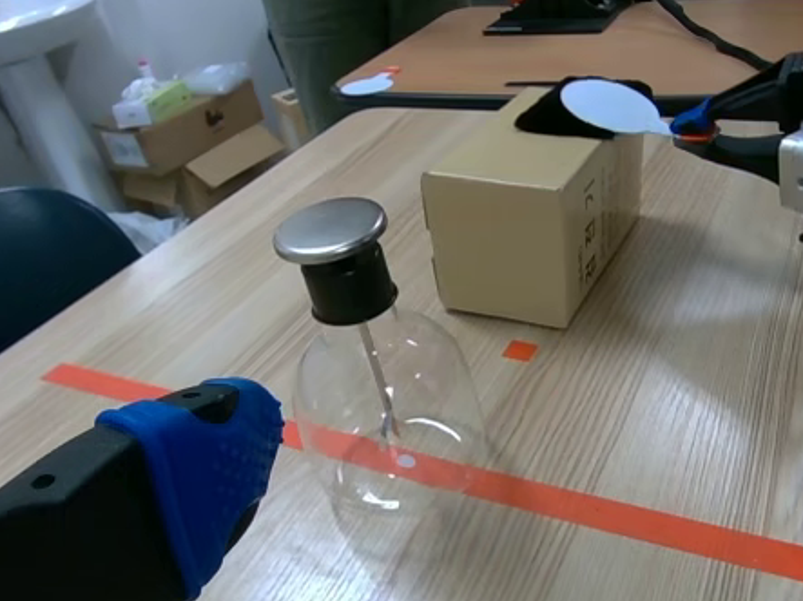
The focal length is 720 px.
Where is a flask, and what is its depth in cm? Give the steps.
Location: (388, 420)
Edge pixels: (322, 203), (419, 512)
Apparent span = sqrt((419 - 322)**2 + (512 - 203)**2) = 324 px
Physical span ~ 16.1 cm
Depth = focal length * physical span / apparent span = 720 * 16.1 / 324 = 35.8 cm
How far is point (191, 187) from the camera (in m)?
2.176
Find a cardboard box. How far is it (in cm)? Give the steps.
Location: (530, 212)
Edge pixels: (475, 312), (557, 138)
Apparent span = sqrt((557 - 475)**2 + (312 - 138)**2) = 192 px
Physical span ~ 12.9 cm
Depth = focal length * physical span / apparent span = 720 * 12.9 / 192 = 48.4 cm
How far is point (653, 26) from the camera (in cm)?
101.5
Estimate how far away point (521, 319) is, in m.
0.494
